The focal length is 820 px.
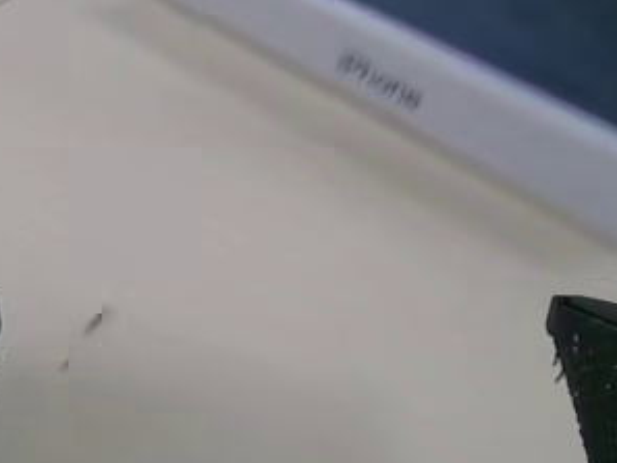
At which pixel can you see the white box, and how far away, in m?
(453,113), 0.254 m

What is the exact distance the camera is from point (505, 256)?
231 millimetres

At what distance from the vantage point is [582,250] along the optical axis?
0.781 feet

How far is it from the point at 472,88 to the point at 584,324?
158mm

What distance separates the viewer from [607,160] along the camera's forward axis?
23.7 cm

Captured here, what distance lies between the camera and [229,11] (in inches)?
11.06

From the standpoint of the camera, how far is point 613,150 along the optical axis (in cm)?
23.5

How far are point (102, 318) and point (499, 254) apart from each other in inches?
4.33

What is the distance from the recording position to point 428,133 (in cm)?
26.1

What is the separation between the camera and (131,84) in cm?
25.5

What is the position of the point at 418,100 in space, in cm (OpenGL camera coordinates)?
(3.3, 4.0, -25.9)

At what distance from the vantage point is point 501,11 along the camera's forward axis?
0.272 meters

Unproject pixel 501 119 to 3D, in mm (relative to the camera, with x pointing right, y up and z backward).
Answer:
(55, 32, -248)
